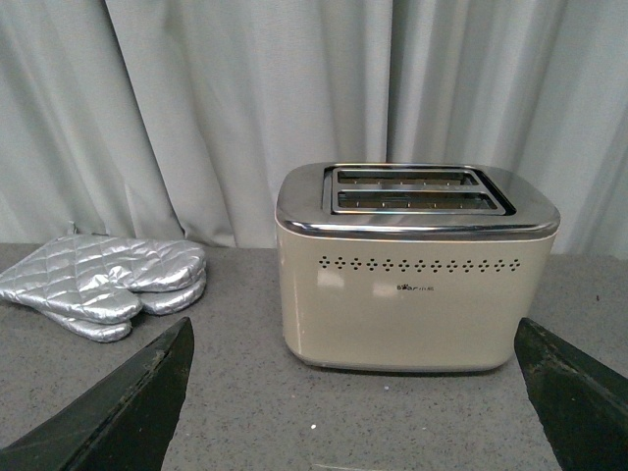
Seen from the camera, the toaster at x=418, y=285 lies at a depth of 13 in.
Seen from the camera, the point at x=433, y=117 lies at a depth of 21 in.
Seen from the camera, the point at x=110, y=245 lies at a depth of 22 in.
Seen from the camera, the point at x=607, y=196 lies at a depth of 23 in.
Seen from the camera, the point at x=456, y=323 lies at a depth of 14 in.
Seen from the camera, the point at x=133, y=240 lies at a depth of 22 in.
